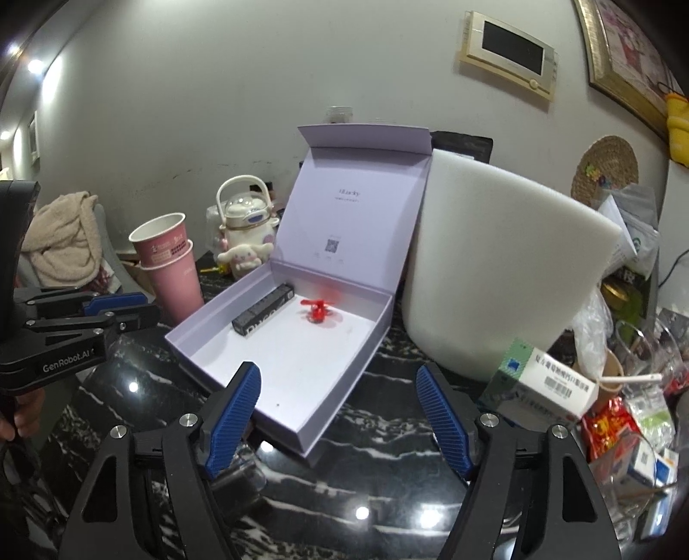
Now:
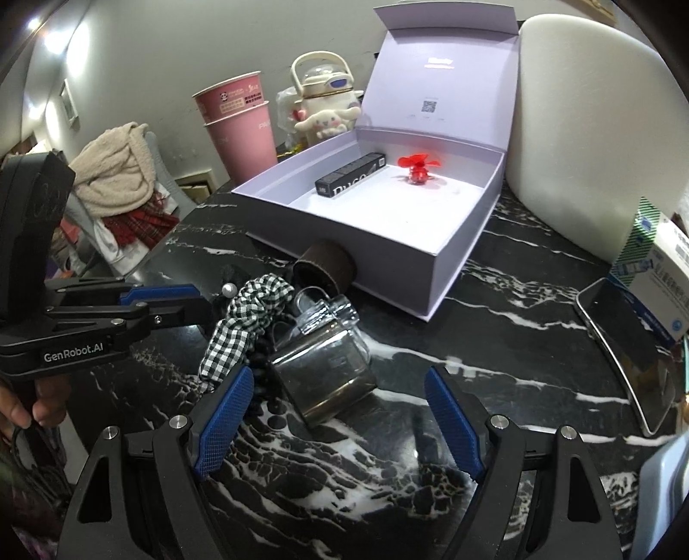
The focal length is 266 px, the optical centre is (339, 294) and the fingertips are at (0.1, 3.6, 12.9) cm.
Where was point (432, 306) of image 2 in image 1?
[308, 448]
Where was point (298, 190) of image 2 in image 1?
[217, 328]
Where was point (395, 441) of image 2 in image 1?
[283, 531]
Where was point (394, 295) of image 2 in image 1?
[282, 438]
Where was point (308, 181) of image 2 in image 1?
[226, 317]
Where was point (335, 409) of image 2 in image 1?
[245, 512]
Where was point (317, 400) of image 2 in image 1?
[231, 510]
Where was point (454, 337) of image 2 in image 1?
[324, 468]
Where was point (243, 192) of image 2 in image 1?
[169, 339]
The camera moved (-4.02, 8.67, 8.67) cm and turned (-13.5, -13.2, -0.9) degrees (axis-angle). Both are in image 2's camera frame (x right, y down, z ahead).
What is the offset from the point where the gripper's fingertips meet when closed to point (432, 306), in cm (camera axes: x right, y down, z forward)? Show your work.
In image 1: (308, 448)
Lens distortion: too large to triangulate
Estimated depth ≈ 17.6 cm
Right of the camera ≈ 6.4 cm
Down from the camera ≈ 0.9 cm
Offset = (right, down, depth) - fingertips = (6.4, 0.9, 17.6) - (0.1, 3.6, 12.9) = (6.3, -2.7, 4.7) cm
Between the fingers? no
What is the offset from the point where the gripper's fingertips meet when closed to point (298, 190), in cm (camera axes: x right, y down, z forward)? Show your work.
In image 1: (217, 328)
Lens distortion: too large to triangulate
Estimated depth ≈ 31.7 cm
Right of the camera ≈ -5.2 cm
Down from the camera ≈ -13.1 cm
Offset = (right, down, depth) - fingertips = (-5.2, -13.1, 31.7) - (0.1, 3.6, 12.9) = (-5.3, -16.7, 18.8) cm
Between the fingers? no
